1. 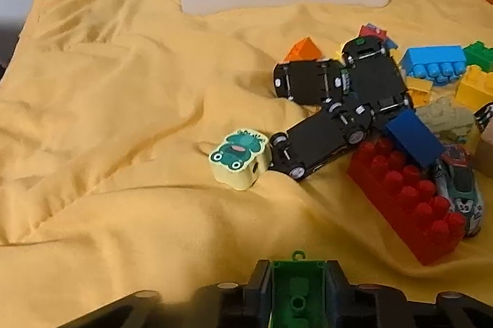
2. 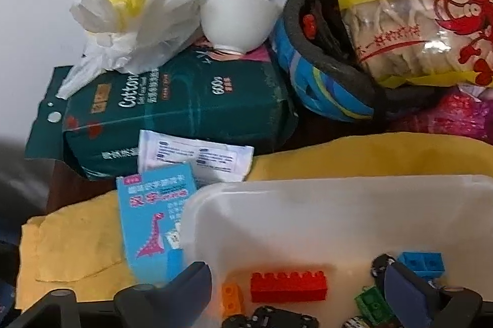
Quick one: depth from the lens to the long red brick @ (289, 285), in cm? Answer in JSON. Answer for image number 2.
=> {"estimate_cm": 36}
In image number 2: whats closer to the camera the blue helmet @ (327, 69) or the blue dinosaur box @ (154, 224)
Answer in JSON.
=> {"estimate": "blue dinosaur box"}
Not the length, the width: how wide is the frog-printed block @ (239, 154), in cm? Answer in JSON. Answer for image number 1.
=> {"estimate_cm": 4}
